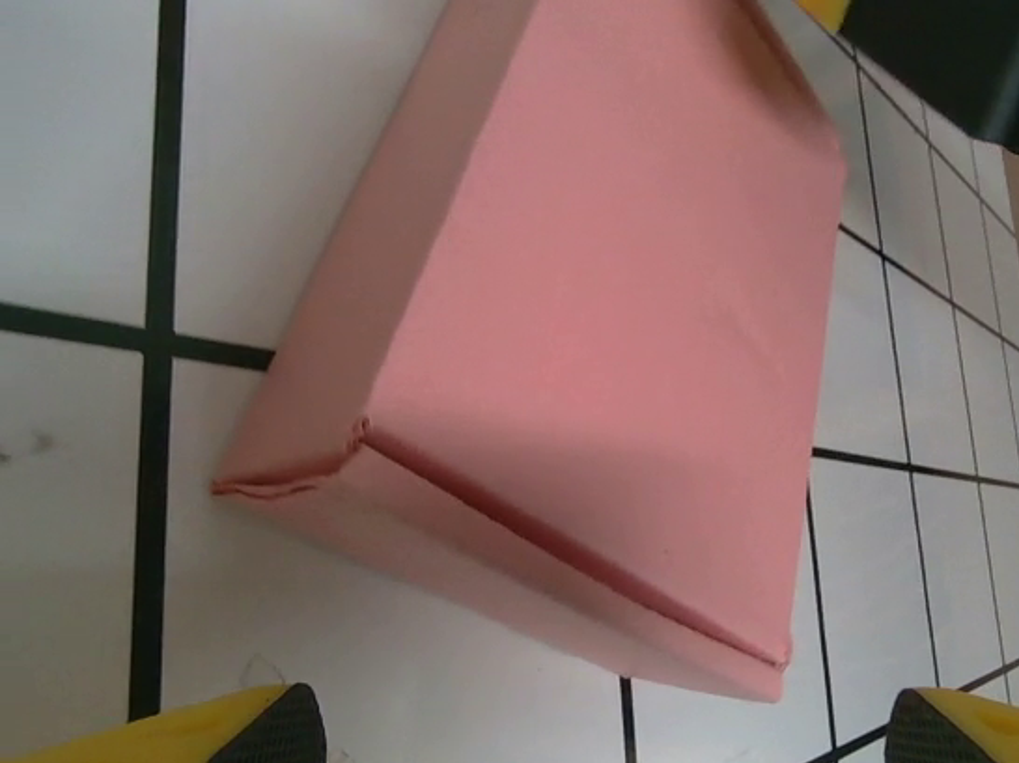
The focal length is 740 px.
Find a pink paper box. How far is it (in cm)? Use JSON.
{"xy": [536, 402], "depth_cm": 10.8}
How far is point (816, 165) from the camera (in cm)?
19.4
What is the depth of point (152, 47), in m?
0.114
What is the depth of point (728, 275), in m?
0.154
